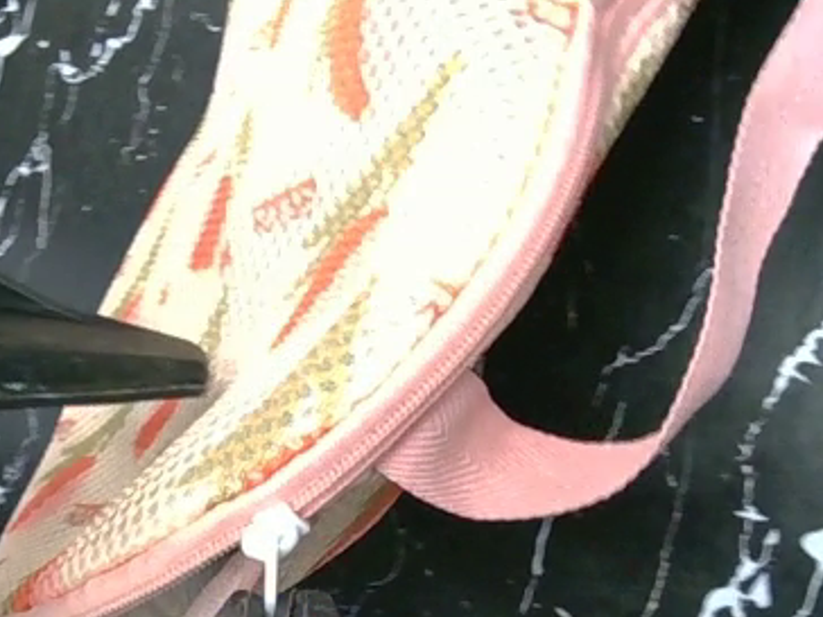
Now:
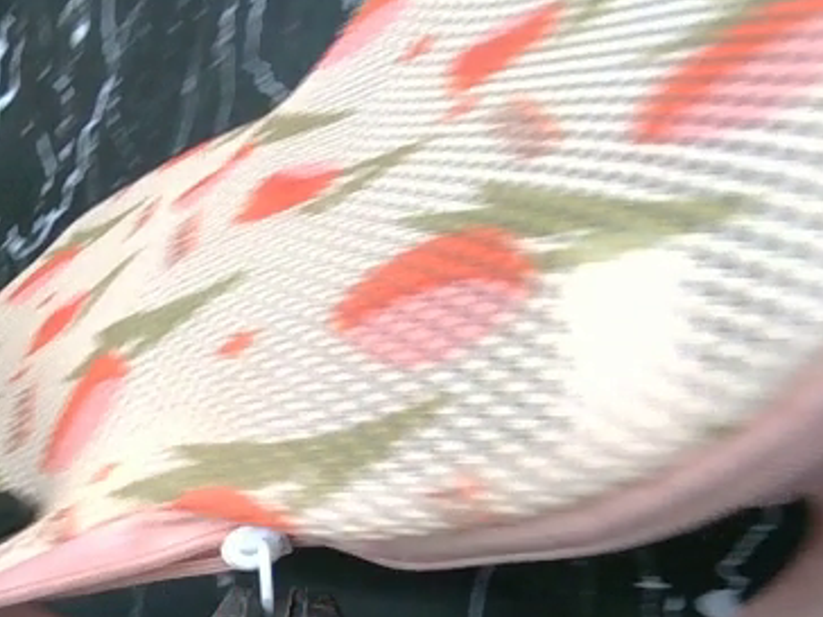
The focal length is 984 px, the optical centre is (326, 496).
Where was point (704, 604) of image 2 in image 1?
[809, 542]
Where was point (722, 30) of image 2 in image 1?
out of view
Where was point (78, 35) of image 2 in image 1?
out of view
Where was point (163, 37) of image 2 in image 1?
out of view
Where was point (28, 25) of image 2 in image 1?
out of view
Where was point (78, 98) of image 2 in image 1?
out of view
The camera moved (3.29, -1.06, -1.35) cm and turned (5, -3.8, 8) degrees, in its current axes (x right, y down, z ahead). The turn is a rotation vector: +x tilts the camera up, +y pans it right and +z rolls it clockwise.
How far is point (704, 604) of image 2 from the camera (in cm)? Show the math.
Same point in image 1: (809, 542)
Lens distortion: small
Without the rotation = (809, 542) rotated by (-5, 3.8, -8) degrees = (903, 556)
Shift in x = 903 - 704 = 199 px
Pixels from centre = 903 - 326 = 577 px
Depth = (focal length · move right - pixels from centre · move ahead) / shift = (984 · 3.29 - 577 · (-1.35)) / 199 = (3237.36 - (-778.95)) / 199 = 4016.31 / 199 = 20.2 cm
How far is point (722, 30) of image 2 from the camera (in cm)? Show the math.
Same point in image 1: out of view, so can't triangulate
Depth by eye ≈ 13.0 cm
